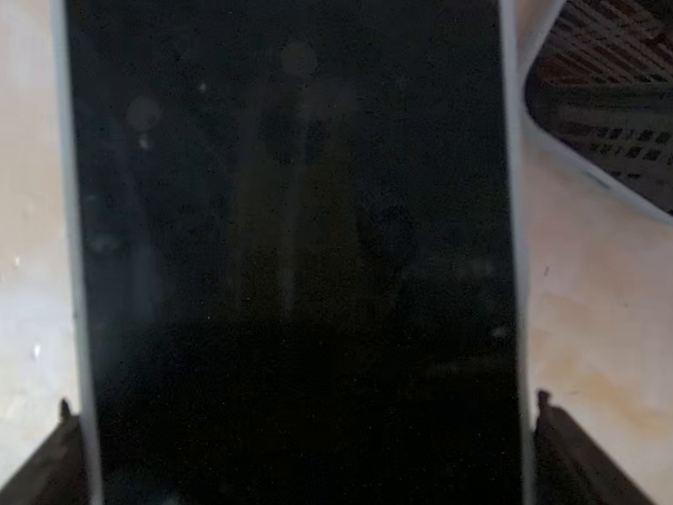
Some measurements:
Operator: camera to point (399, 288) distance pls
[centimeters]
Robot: Looks like 8.9 centimeters.
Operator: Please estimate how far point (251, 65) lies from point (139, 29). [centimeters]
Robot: Somewhere around 1.8 centimeters.
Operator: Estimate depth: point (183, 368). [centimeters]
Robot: 8.8 centimeters, roughly.
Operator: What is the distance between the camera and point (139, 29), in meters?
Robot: 0.078 meters or so.
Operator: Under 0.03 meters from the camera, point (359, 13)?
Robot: no
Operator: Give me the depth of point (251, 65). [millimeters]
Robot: Looks like 80 millimeters.
